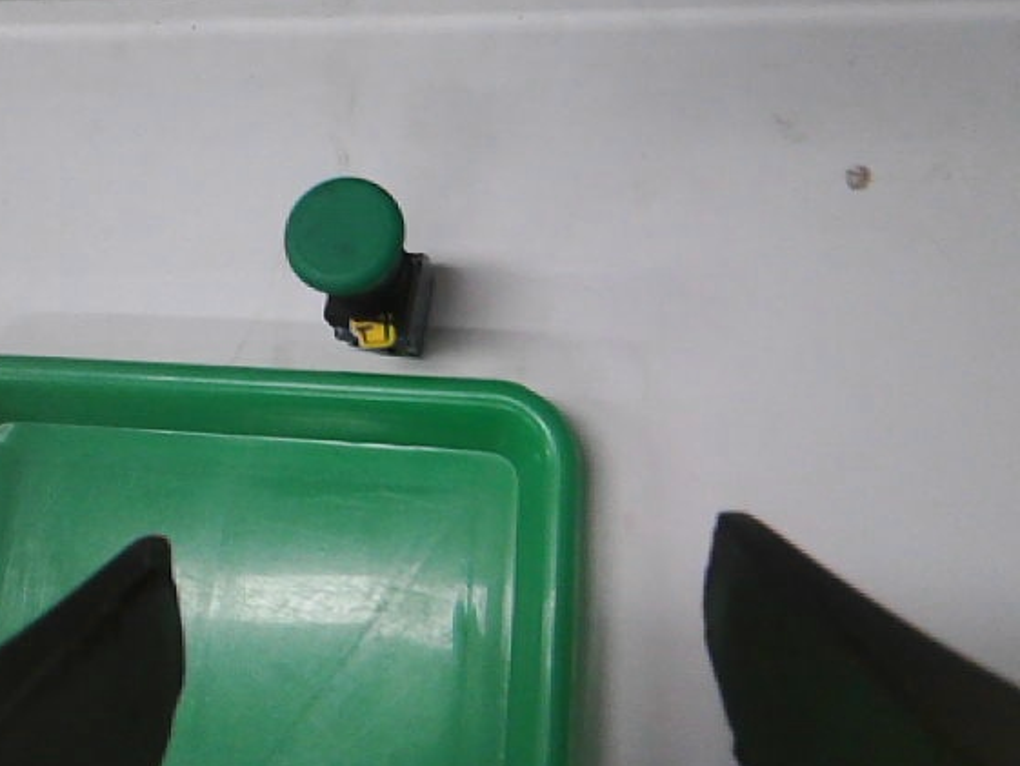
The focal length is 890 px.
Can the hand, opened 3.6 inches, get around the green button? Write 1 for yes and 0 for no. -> 1
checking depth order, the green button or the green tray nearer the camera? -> green button
